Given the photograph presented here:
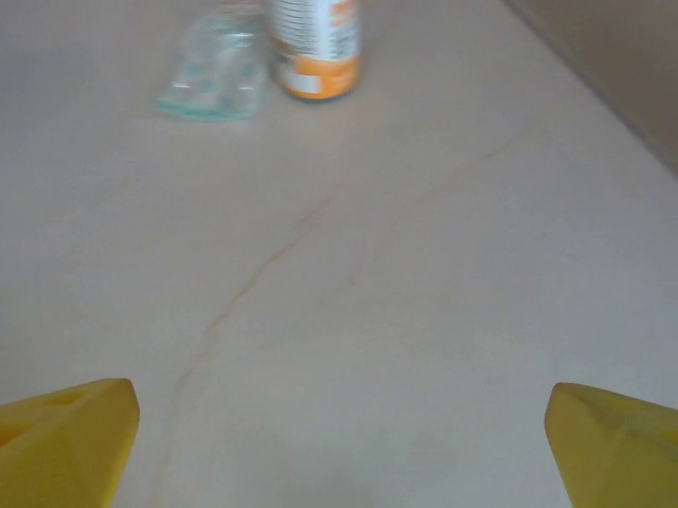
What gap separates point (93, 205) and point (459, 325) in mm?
211

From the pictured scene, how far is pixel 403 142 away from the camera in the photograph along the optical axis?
9.83 inches

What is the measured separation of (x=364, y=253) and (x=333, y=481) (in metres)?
0.107

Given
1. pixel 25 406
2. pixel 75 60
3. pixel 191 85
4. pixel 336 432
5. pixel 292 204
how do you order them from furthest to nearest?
pixel 75 60
pixel 191 85
pixel 292 204
pixel 336 432
pixel 25 406

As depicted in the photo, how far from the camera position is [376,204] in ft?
0.760

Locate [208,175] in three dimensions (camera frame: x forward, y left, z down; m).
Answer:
(0.243, 0.075, -0.046)

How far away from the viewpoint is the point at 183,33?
0.300 metres

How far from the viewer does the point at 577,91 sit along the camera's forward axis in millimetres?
263

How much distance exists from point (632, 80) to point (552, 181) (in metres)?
0.114

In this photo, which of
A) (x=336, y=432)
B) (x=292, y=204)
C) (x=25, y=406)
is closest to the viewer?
(x=25, y=406)

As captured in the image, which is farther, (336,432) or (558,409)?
(336,432)

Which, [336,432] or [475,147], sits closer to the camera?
[336,432]

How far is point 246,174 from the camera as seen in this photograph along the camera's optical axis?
24.3cm

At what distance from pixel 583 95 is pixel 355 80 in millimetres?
145

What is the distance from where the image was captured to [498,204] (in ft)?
0.753

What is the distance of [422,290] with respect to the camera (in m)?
0.209

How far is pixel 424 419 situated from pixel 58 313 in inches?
7.35

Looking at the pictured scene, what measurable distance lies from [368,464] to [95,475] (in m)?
0.123

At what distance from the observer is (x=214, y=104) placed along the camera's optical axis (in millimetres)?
264

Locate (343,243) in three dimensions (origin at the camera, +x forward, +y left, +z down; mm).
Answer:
(222, -4, -5)

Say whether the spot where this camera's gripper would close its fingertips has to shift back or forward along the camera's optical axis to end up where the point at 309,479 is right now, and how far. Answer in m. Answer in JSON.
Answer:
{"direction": "forward", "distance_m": 0.081}

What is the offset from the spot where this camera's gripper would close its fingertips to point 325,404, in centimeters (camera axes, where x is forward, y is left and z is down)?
(9.3, 0.6, 3.4)

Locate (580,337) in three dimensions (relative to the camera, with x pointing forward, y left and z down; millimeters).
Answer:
(197, -116, 40)

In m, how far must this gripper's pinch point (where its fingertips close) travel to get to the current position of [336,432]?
0.099

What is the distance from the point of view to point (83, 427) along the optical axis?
76 mm

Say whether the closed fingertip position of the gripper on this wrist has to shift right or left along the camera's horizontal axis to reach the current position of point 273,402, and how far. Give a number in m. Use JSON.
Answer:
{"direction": "left", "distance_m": 0.030}

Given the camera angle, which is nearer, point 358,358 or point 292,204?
point 358,358
